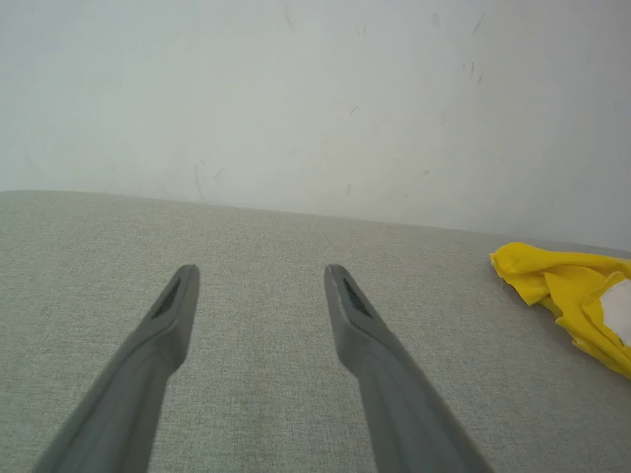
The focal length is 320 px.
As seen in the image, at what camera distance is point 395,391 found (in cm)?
6.6

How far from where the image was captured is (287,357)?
21.7 cm

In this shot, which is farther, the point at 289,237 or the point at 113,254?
the point at 289,237

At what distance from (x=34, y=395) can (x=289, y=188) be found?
45.4 cm

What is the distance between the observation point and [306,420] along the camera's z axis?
18.6 centimetres

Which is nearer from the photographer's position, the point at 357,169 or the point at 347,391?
the point at 347,391

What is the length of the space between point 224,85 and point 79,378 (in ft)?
1.374

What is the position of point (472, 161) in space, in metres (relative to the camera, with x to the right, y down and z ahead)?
(0.266, -0.129, 0.586)

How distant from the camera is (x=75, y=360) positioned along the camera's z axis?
182 millimetres

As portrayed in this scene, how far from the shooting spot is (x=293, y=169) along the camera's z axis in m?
0.548

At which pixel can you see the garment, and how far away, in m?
(576,283), 0.299 m

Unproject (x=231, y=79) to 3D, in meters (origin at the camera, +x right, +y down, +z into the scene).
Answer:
(-0.122, -0.230, 0.457)

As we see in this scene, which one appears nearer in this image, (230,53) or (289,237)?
(289,237)

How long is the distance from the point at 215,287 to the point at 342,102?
0.365 metres

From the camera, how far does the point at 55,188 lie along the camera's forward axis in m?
0.500

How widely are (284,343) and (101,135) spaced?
460mm

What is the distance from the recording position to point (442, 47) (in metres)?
0.480

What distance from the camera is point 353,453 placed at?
0.179 m
